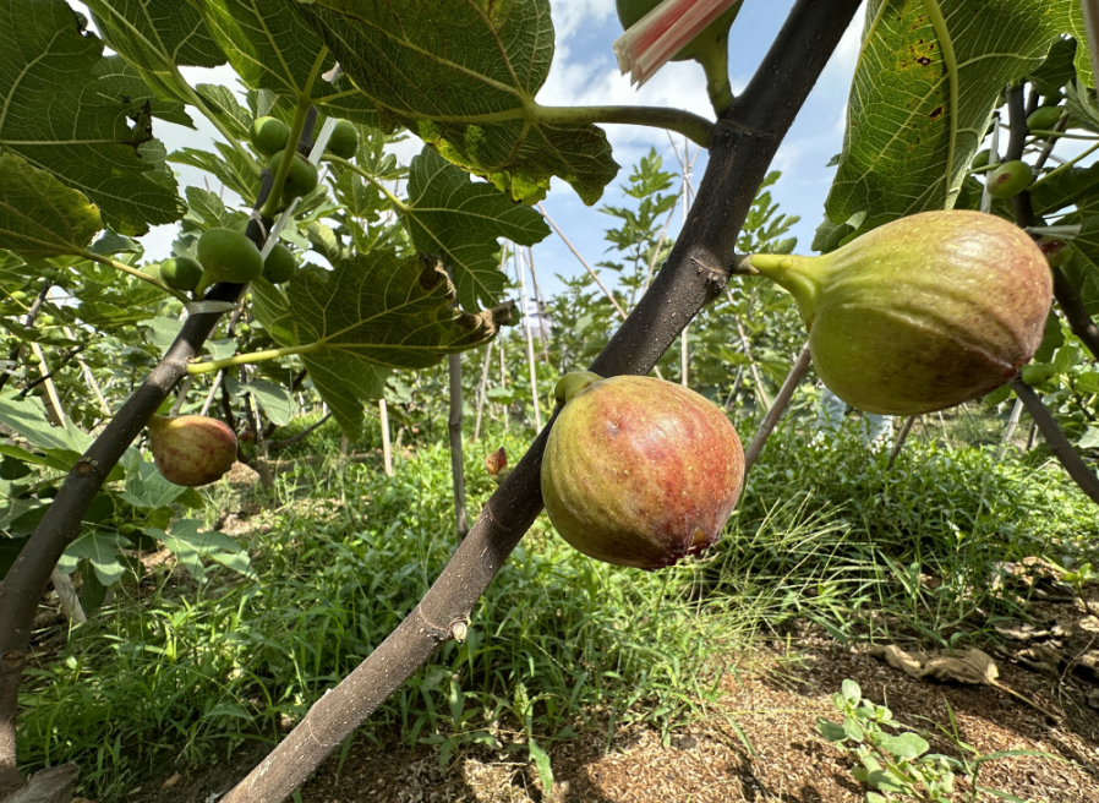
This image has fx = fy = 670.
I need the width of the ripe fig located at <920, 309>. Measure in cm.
5.0 centimetres
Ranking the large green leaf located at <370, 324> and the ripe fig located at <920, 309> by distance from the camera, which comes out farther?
the large green leaf
